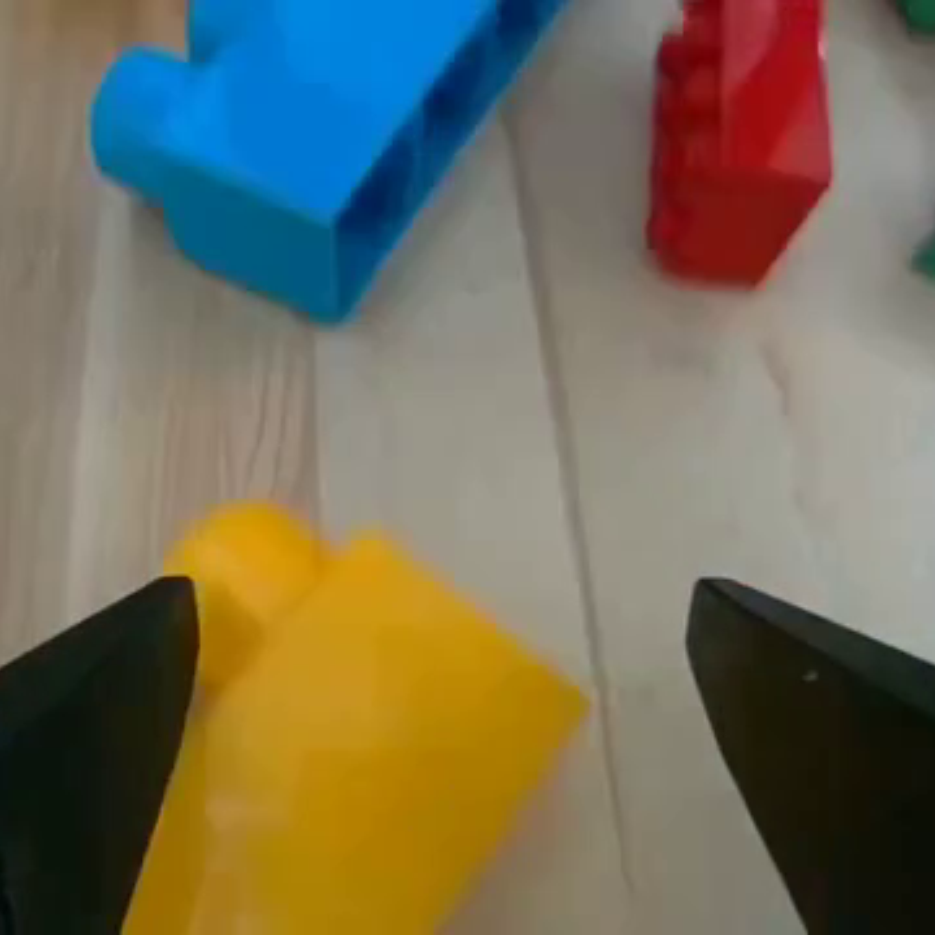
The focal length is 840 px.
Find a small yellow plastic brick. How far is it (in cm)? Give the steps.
Location: (380, 736)
Opposite edges: (206, 700), (469, 885)
Span in the image = sqrt((469 - 206)^2 + (885 - 700)^2) = 322 px
Actual span ≈ 3.9 cm
Distance from the camera = focal length * actual span / span in the image = 840 * 3.9 / 322 = 10.2 cm
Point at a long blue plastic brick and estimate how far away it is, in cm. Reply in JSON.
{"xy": [286, 138], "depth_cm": 14.5}
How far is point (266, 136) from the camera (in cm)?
14.6
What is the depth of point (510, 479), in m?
0.153
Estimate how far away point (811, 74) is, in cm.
15.1
